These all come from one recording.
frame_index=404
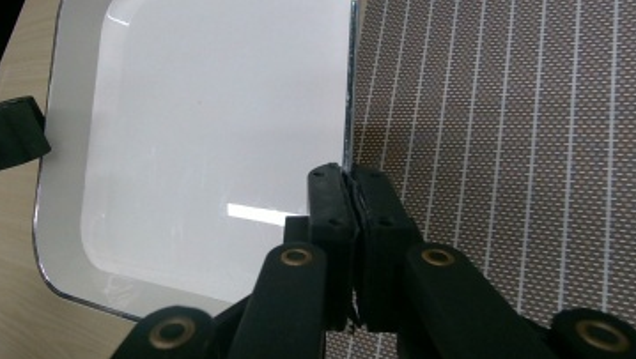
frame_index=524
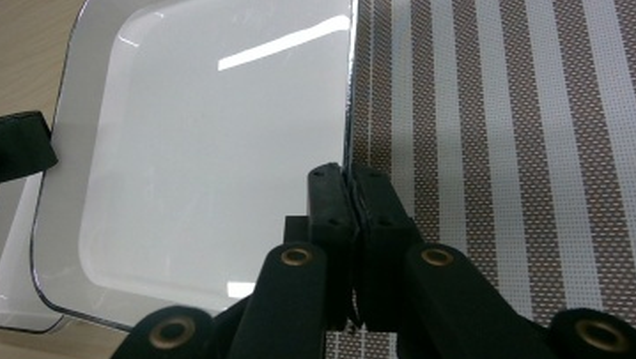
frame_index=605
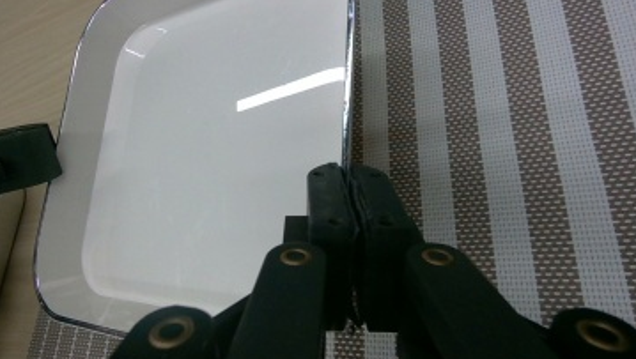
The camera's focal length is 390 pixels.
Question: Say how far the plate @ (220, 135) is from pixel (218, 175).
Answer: 19 millimeters

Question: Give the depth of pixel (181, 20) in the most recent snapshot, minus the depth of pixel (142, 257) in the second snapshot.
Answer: 25 millimeters

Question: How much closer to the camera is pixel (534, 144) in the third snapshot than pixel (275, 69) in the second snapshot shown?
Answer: 24 millimeters

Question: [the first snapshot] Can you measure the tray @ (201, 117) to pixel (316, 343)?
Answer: 140 millimeters

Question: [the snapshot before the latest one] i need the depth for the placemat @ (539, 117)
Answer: 173 millimeters

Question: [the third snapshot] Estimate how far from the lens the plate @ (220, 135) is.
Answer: 161 millimeters

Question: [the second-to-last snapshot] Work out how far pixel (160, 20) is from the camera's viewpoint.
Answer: 192 millimeters

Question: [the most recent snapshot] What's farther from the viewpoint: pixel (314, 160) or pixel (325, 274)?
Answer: pixel (314, 160)

